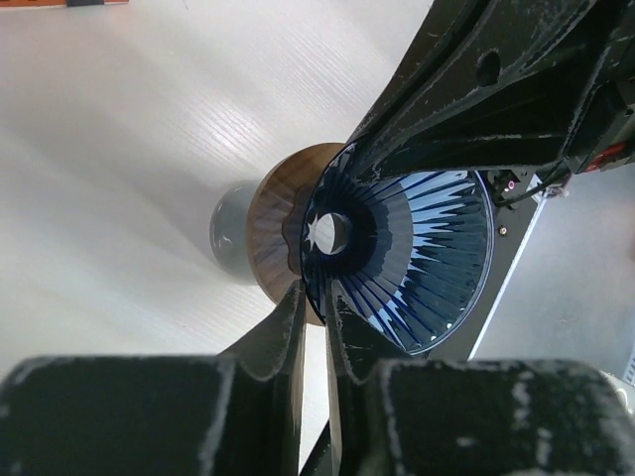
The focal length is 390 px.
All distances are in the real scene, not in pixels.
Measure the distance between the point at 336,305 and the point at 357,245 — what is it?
0.109m

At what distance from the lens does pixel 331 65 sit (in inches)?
14.36

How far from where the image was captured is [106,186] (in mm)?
283

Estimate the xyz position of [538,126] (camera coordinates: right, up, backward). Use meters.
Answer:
(0.075, 0.039, -0.132)

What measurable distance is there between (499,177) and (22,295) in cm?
47.3

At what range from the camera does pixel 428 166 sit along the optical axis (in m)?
0.158

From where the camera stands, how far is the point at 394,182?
0.637 ft

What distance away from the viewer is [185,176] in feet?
1.010

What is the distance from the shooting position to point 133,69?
0.946 ft

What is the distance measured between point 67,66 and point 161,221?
12.4cm

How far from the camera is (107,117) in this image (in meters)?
0.282

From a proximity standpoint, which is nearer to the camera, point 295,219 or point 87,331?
point 295,219

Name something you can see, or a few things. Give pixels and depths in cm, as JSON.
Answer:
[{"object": "wooden collar", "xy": [273, 228], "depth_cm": 19.5}, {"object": "blue ribbed dripper", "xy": [417, 248], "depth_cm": 20.0}]

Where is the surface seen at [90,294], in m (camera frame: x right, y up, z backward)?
(-0.168, -0.039, -0.280)

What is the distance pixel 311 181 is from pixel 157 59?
0.187 m

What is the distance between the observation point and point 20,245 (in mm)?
260

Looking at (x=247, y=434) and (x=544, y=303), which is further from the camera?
(x=544, y=303)

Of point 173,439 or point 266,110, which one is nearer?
point 173,439
